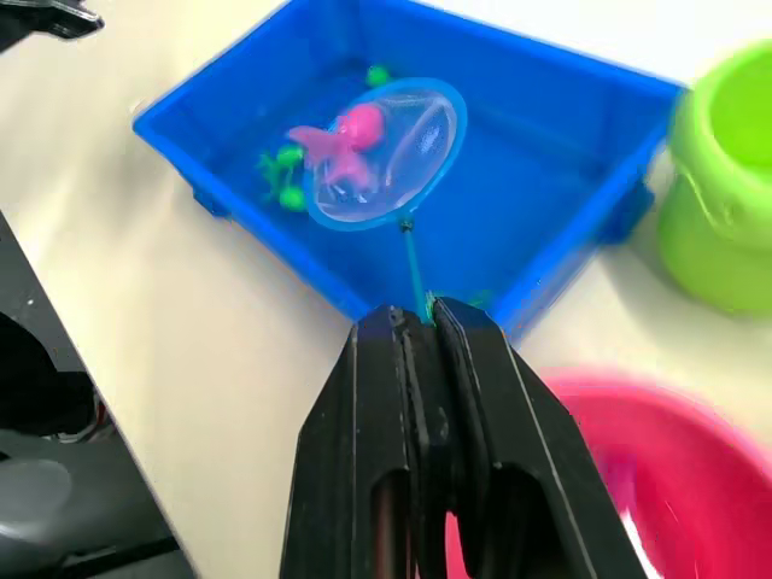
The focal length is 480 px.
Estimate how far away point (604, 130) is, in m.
0.259
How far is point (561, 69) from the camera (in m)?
0.251
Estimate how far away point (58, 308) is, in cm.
36.0
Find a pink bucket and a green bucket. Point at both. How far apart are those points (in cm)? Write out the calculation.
Pink bucket: at (695, 497), depth: about 18.0 cm
Green bucket: at (714, 232), depth: about 19.2 cm
Offset in the image plane: about 10.4 cm
Depth offset = 19.2 - 18.0 = 1.2 cm
Distance = sqrt(offset in the image plane^2 + depth offset^2) = sqrt(10.4^2 + 1.2^2) = 10.5 cm
